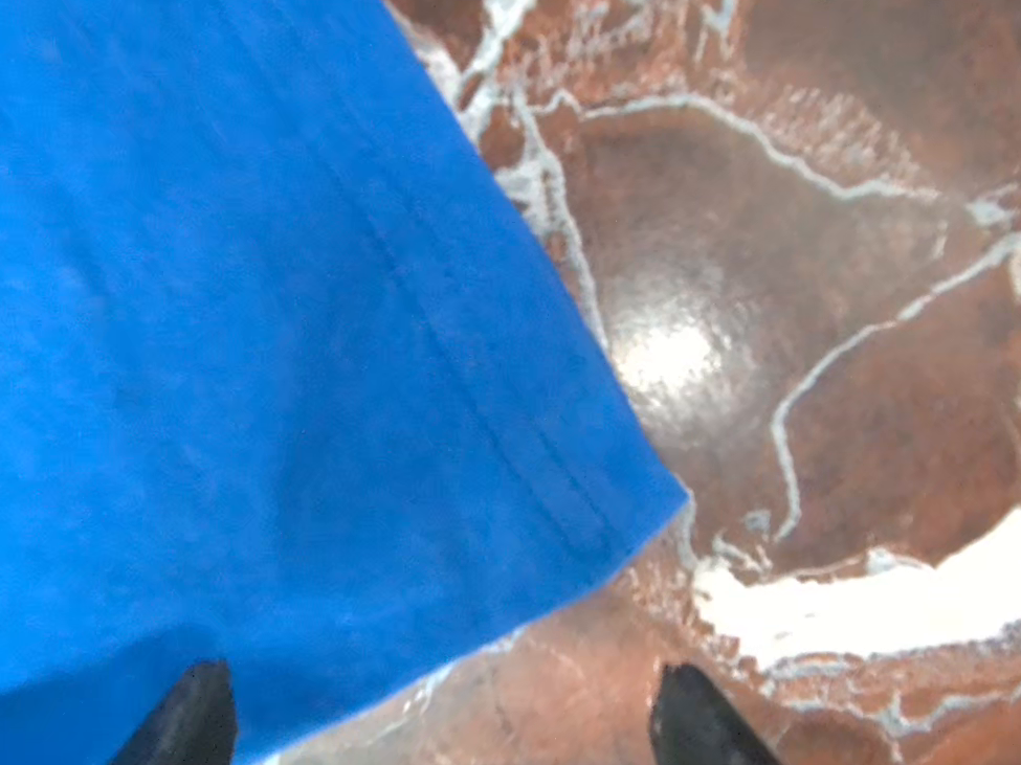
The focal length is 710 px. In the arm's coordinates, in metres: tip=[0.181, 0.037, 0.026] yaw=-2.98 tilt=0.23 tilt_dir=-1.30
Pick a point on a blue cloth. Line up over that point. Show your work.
Blue cloth: pixel (24, 346)
Where the gripper would land: (430, 602)
Error right in the picture ≈ -0.059 m
Error up in the picture ≈ 0.040 m
Picture right, in the arm's axes = (cos(yaw), sin(yaw)) = (cos(-2.98), sin(-2.98)) = (-0.987, -0.161)
Picture up, in the arm's axes = (-sin(yaw), cos(yaw)) = (0.161, -0.987)
Move = error right × picture right + error up × picture up = -0.059 × (-0.987, -0.161) + 0.040 × (0.161, -0.987) = (0.065, -0.030) m
Goal = tip + move = (0.181, 0.037) + (0.065, -0.030) = (0.246, 0.007) m
Length of the move = √(0.065² + (-0.030)²) = 0.072 m
Lined up before the move (within 0.02 m)? 0.072 ≥ 0.02, so no
